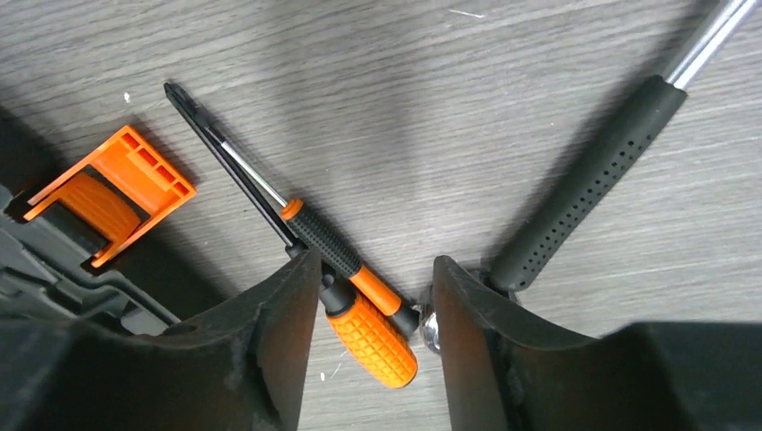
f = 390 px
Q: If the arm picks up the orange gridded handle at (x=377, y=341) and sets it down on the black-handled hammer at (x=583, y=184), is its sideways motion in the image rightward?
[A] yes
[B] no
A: [A] yes
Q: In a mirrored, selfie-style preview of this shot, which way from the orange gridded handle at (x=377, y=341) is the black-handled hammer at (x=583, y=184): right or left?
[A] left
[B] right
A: [A] left
